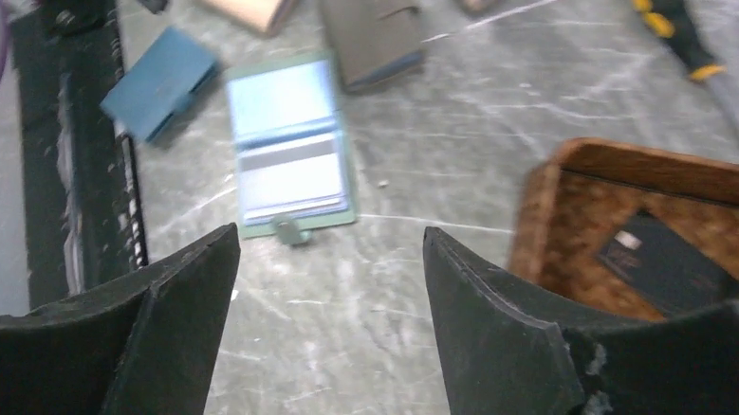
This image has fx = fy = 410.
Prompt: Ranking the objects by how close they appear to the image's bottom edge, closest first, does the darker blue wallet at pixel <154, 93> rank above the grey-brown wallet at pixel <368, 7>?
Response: yes

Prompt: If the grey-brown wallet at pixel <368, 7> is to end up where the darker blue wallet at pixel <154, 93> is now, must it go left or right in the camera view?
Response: left

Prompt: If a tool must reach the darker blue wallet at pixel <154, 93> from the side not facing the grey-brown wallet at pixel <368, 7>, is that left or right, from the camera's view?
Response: left

